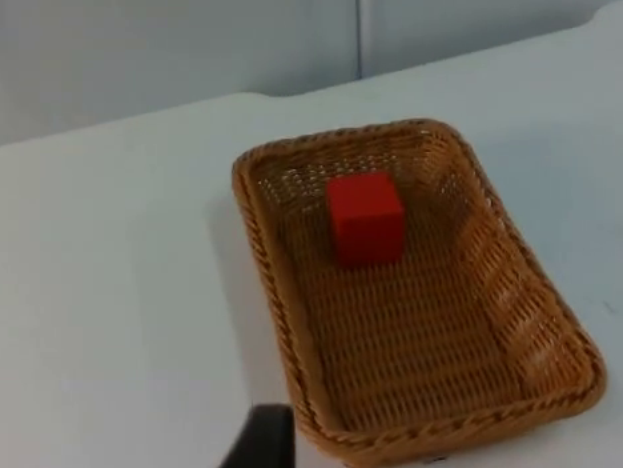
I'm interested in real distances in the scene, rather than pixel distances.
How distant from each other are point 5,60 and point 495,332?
1.596ft

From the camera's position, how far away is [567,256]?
64.7 centimetres

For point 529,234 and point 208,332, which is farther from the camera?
point 529,234

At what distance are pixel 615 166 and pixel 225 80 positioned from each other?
0.379 meters

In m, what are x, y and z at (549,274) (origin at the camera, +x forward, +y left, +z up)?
(0.635, -0.183, -0.031)

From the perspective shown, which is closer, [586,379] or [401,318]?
[586,379]

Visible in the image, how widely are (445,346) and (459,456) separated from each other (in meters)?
0.078

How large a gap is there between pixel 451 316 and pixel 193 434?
19.9 cm

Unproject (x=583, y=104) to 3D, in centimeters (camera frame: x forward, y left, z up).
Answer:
(79.2, -26.1, 12.4)

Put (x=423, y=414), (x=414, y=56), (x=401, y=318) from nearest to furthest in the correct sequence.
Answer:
(x=423, y=414) < (x=401, y=318) < (x=414, y=56)

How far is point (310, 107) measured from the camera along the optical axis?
812mm

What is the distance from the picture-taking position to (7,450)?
542mm

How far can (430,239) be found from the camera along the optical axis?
0.647 meters

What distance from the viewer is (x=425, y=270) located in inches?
24.49

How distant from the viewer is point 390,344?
571 millimetres

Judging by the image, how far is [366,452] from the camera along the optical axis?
1.483 ft

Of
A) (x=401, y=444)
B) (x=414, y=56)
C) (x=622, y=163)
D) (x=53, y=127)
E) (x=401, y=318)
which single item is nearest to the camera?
(x=401, y=444)

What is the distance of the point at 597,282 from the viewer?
24.67 inches

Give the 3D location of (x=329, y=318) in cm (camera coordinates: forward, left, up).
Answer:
(59.2, -1.3, -6.1)

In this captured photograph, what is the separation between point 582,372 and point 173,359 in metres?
0.279

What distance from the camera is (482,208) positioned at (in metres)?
0.608

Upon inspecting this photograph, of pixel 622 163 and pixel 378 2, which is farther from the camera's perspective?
pixel 378 2

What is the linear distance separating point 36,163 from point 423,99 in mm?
378
